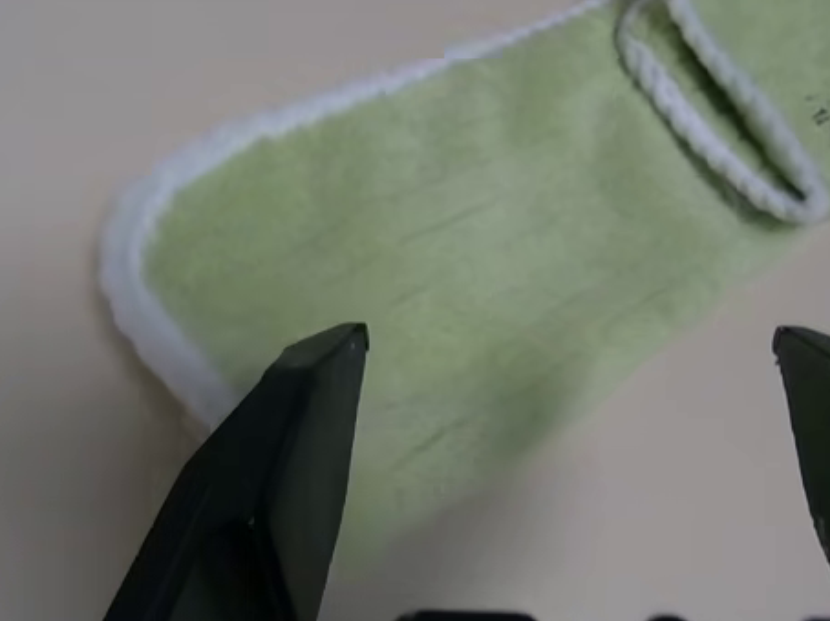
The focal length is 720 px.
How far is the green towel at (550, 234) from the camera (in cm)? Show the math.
True span ≈ 12.2 cm
Edges: (431, 61), (639, 362)
Span in the image = √((639 - 431)² + (362 - 61)²) = 366 px
Depth = focal length · true span / span in the image = 720 · 12.2 / 366 = 24.0 cm
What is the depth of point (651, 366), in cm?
23.2
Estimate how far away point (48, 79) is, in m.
0.197
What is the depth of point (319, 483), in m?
0.095
